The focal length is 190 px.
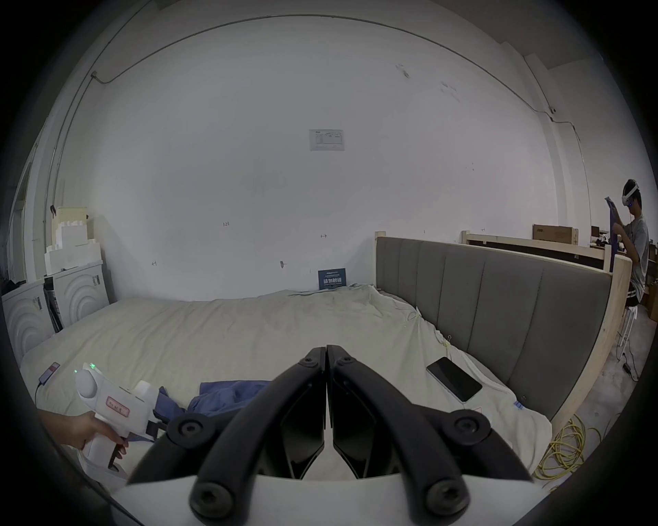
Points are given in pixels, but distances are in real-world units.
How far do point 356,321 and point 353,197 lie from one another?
31.67 inches

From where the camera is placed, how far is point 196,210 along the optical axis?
1041mm

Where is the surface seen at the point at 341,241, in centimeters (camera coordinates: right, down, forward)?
(7.6, -14.2, 122.9)

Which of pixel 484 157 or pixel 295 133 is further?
pixel 484 157

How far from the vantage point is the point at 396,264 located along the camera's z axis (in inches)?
34.90

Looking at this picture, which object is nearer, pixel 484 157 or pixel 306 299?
pixel 306 299

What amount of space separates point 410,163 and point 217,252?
57.64 inches

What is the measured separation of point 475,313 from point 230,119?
1622 millimetres

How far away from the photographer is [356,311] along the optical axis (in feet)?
2.621

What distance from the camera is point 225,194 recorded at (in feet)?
3.480

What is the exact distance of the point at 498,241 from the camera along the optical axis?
3.358 ft

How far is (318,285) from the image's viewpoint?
124.9 cm

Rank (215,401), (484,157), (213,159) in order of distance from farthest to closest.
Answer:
(484,157)
(213,159)
(215,401)

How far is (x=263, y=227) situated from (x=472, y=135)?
79.79 inches

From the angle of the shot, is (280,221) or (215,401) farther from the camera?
(280,221)

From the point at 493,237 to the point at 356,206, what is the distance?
40.72 inches

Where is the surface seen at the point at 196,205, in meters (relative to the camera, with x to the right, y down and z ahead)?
(-0.861, -0.373, 1.036)

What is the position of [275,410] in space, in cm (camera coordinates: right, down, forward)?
(-1.8, 5.0, 5.2)

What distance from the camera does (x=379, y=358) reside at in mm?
488

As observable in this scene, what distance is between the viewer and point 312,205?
1.165 metres

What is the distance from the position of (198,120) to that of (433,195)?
1.817 metres

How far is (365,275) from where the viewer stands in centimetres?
129.1

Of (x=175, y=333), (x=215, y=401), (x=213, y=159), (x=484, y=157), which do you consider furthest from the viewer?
(x=484, y=157)
